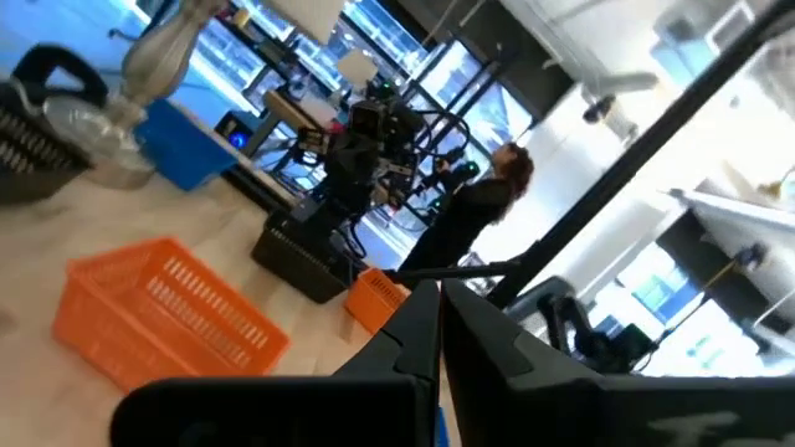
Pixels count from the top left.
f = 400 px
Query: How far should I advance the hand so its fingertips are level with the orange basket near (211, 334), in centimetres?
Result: Around 22.0 centimetres forward.
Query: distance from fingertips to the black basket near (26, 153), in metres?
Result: 0.441 metres, roughly.
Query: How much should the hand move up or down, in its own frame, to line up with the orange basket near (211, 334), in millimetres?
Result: Shift 165 millimetres down.
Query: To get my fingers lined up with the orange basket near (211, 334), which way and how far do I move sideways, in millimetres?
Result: Probably 188 millimetres to the left.
